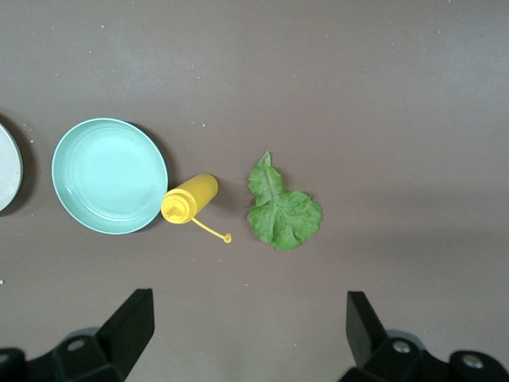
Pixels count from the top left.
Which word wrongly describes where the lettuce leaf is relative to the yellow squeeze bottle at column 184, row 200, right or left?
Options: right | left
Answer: left
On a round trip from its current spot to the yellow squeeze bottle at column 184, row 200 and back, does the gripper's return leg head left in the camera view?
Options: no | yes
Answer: no
